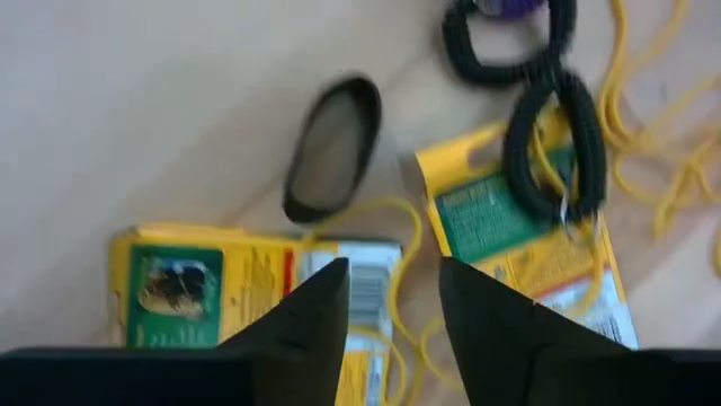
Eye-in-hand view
From the end effector fingertips to the yellow-and-green flat boxes at (254, 288) it is 6 cm.
